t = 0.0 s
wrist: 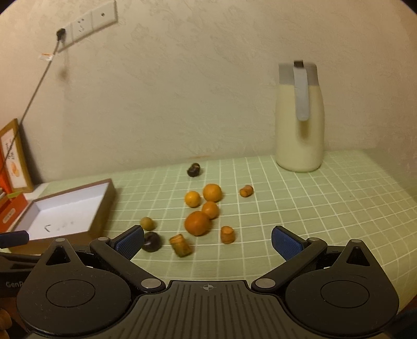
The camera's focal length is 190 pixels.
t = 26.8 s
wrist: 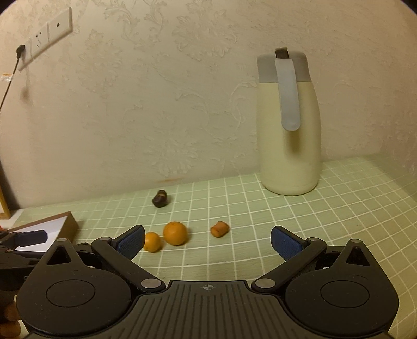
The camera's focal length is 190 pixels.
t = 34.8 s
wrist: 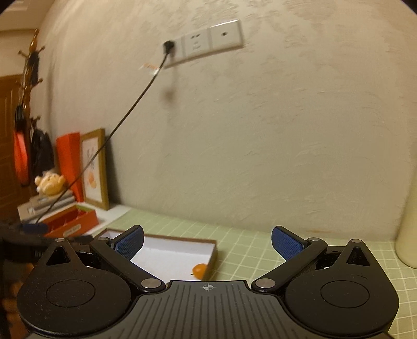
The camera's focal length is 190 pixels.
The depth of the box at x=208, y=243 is 0.42 meters.
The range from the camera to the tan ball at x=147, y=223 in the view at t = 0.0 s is 0.35 meters.
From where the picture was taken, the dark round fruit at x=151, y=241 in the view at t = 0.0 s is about 0.31 meters away.
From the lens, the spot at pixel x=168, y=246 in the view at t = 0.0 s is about 0.32 meters away.
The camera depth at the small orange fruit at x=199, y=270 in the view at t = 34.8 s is 0.35 meters.
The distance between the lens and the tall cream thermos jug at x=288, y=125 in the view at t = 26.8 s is 0.26 meters.
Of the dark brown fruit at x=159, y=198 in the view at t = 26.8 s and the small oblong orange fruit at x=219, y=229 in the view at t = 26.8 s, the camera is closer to the small oblong orange fruit.
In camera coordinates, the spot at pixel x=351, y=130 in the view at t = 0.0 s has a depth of 0.52 meters.
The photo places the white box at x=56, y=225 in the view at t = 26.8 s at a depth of 0.37 meters.
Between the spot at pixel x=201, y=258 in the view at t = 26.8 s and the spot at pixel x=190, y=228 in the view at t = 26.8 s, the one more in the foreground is the spot at pixel x=201, y=258 in the view at t = 26.8 s.
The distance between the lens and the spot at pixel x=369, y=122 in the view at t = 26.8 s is 0.41 meters.
